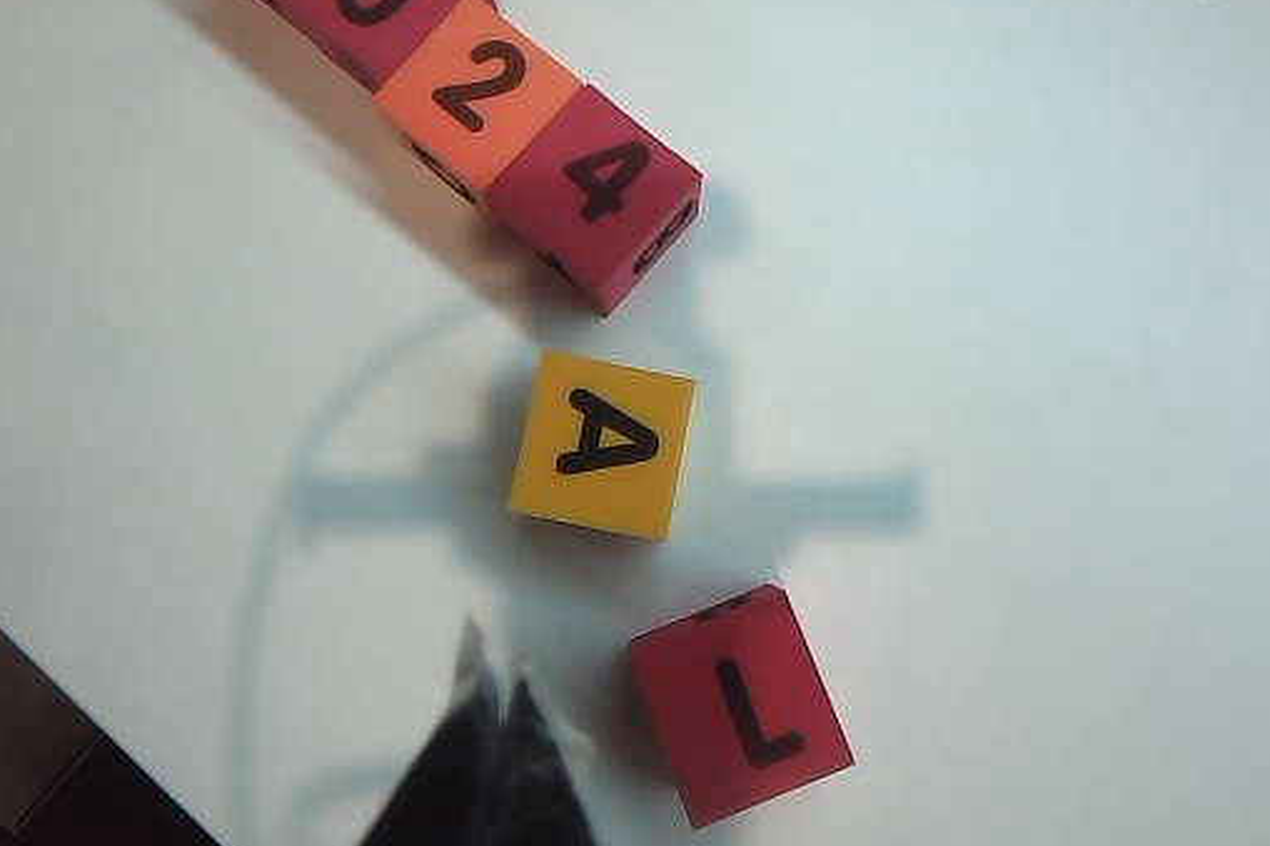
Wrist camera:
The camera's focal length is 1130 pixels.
open gripper how much for the red cube @ column 727, row 677? No need to be exact. Say it as you would aloud.
two inches
Let me know the depth of the orange block @ column 477, row 91. No need to be exact. Say it as you would aloud.
fifteen inches
Find the real distance, not the image one, between the red cube @ column 727, row 677 and the orange block @ column 477, row 91. No need to be exact. Say it as you would aloud.
eight inches
How wide must the gripper open to fit around the yellow block @ column 605, row 427? No need to be exact. Say it as you would aloud.
two inches
Before the grasp: does the orange block @ column 477, row 91 fit within a 3.9 inches grip aperture?
yes
